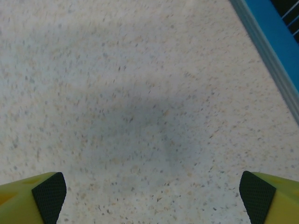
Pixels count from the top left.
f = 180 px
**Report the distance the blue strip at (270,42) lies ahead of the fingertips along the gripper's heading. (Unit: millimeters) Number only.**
223

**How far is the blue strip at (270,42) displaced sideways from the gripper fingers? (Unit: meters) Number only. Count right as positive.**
0.179

